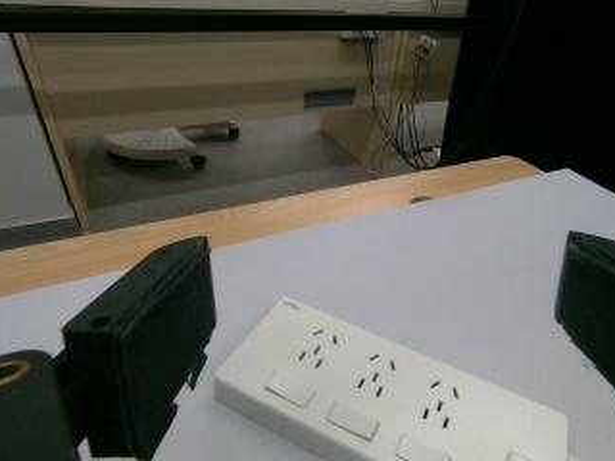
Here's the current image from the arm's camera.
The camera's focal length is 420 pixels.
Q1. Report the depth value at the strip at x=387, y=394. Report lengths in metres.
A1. Around 0.261 m.

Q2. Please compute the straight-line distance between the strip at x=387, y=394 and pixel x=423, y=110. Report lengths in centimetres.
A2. Around 169.0 cm.

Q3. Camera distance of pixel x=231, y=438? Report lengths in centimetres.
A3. Around 26.2 cm.

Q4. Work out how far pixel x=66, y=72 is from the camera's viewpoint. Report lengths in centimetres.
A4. Around 122.0 cm.

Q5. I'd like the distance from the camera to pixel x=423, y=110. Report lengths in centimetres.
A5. Around 176.5 cm.

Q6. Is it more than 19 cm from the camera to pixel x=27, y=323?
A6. Yes.

